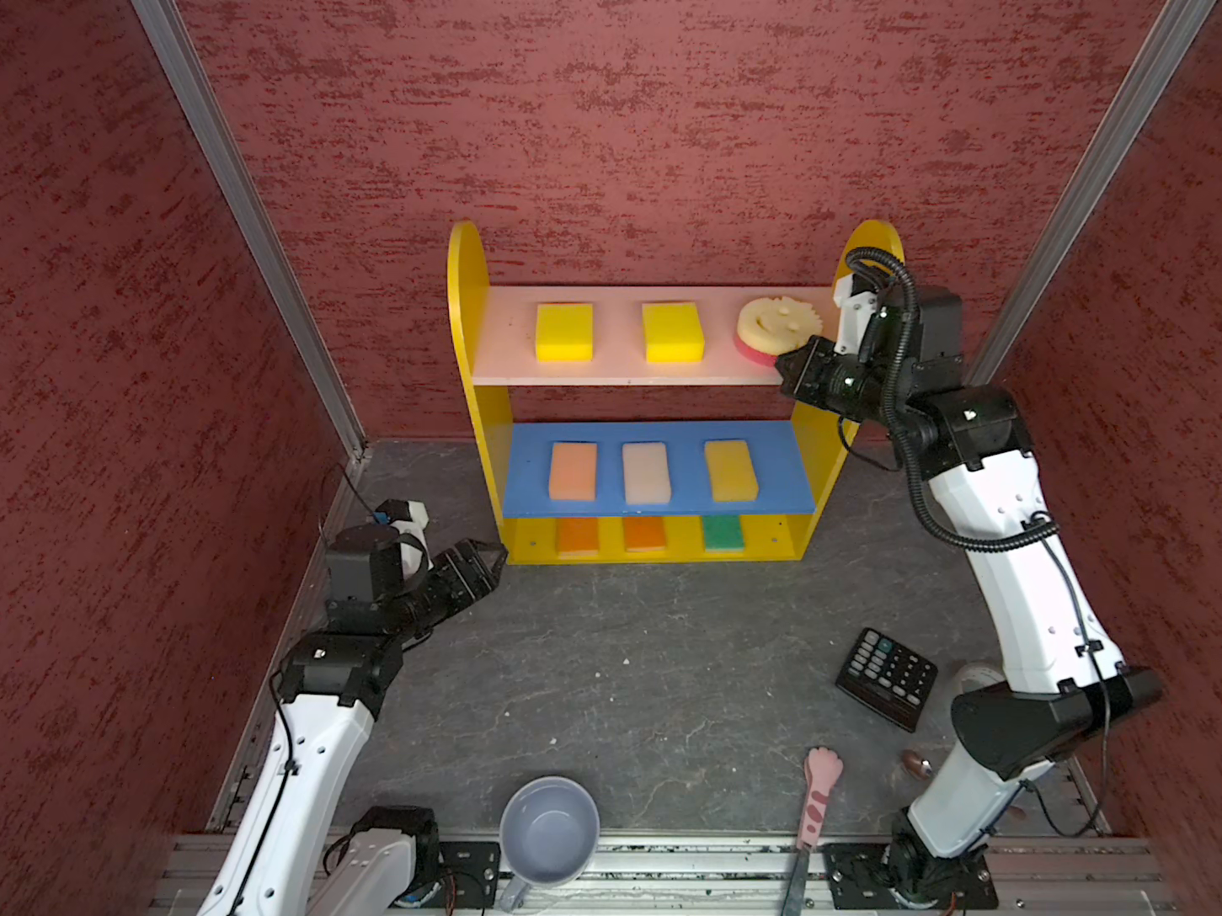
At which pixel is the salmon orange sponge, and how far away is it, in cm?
(574, 466), 97.2 cm
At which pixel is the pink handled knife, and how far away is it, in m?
(824, 769), 0.815 m
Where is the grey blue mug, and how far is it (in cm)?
(552, 825), 78.7 cm
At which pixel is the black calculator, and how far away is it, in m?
(890, 679), 0.898 m
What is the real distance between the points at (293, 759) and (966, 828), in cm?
61.0
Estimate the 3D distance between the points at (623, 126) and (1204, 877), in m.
1.153
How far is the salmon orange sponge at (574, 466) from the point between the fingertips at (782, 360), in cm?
38.0
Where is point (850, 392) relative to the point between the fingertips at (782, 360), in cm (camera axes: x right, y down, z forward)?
3.1, 6.1, -12.9
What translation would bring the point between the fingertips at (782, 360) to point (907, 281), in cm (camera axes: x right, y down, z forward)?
3.5, -0.8, -24.0
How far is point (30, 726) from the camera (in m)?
0.579
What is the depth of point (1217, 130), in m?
0.696
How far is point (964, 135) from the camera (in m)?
0.831
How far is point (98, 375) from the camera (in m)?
0.654
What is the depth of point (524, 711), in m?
0.892
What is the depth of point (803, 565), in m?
1.056
